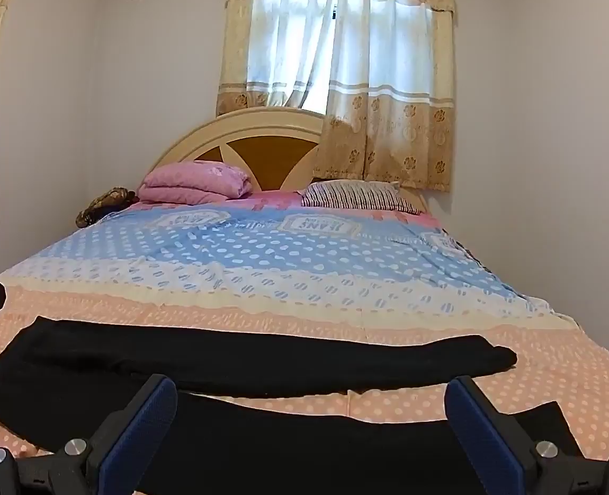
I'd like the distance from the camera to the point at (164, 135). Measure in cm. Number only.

196.3

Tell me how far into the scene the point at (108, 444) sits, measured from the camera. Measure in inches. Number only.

2.4

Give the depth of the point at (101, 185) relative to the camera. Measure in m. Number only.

2.064

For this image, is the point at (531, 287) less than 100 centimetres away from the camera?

no

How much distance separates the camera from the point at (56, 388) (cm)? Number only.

31.3

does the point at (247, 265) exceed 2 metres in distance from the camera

no

